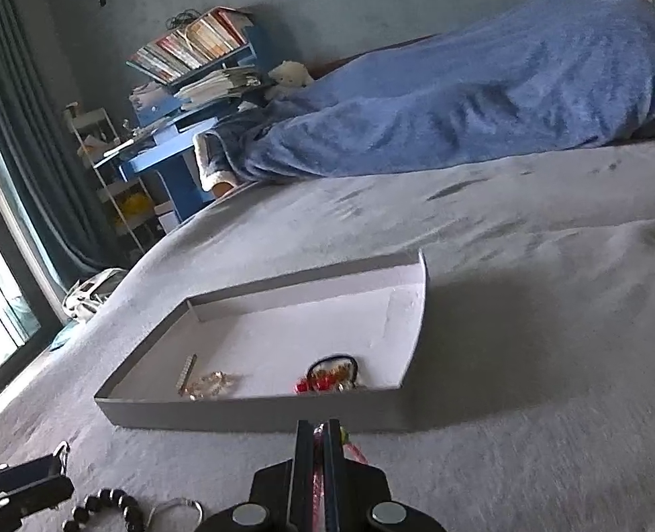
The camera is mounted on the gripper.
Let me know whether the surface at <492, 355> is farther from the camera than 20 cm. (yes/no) Yes.
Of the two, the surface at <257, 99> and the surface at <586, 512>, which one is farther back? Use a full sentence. Comparing how far the surface at <257, 99> and the surface at <586, 512> are from the camera, the farther is the surface at <257, 99>.
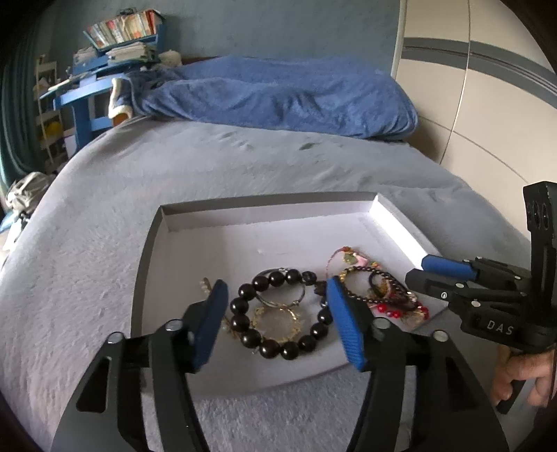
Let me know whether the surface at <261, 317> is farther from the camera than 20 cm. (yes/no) No.
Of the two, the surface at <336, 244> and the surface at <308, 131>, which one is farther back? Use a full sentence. Comparing how far the surface at <336, 244> and the surface at <308, 131> are from the camera, the farther is the surface at <308, 131>.
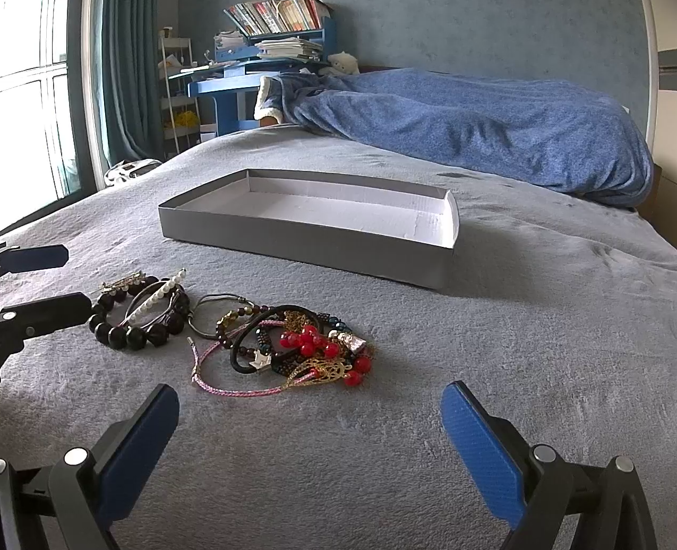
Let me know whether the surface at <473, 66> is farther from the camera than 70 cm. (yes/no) Yes.
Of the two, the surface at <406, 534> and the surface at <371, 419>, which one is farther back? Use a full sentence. Comparing how far the surface at <406, 534> and the surface at <371, 419> are from the camera, the farther is the surface at <371, 419>.
